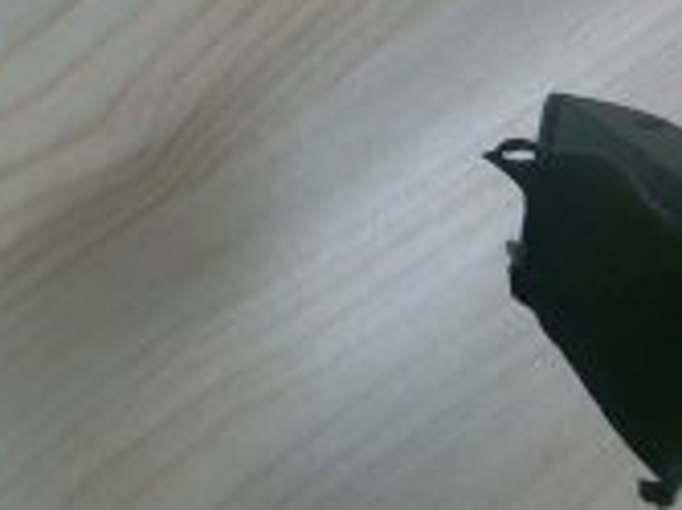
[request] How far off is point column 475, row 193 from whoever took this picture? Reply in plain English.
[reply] 0.172 m.
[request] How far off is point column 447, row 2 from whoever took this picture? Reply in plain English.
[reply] 0.167 m.
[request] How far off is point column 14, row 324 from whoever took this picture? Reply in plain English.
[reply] 0.149 m.
